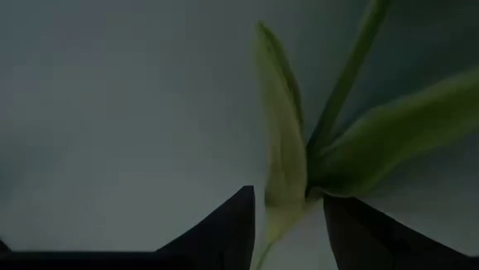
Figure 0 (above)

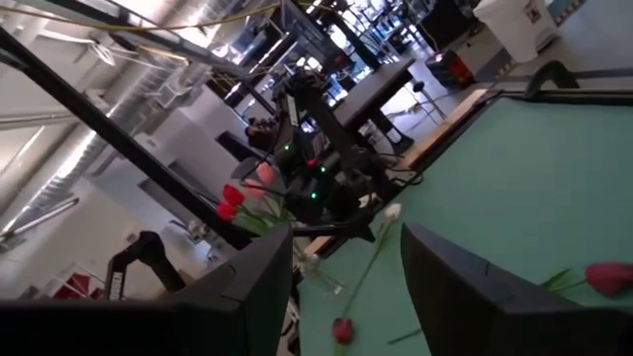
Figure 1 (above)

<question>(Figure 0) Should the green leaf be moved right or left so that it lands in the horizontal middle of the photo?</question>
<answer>Left</answer>
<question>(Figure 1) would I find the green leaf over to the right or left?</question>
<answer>Right</answer>
